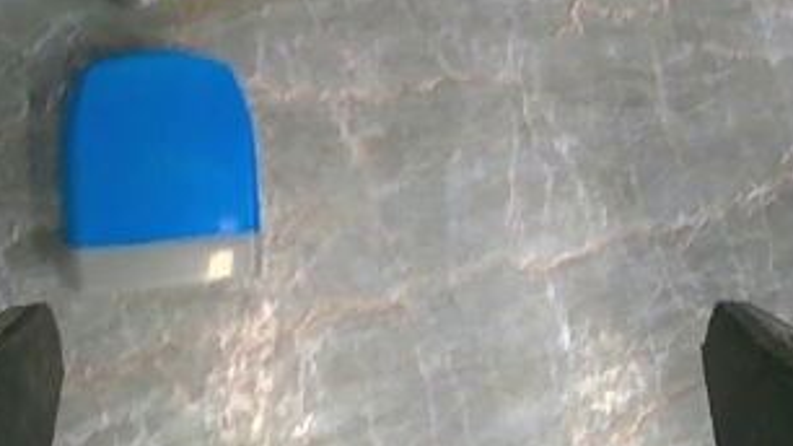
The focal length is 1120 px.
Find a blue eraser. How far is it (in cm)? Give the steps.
Pixel: (161, 130)
Opposite edges: (152, 53), (166, 283)
Size in pixels = √((166 - 152)² + (283 - 53)²) = 230 px
Actual size ≈ 5.1 cm
Distance = focal length · actual size / size in pixels = 1120 · 5.1 / 230 = 24.8 cm
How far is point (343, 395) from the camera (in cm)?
29.2
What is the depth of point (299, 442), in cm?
28.8
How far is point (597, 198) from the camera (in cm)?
32.0
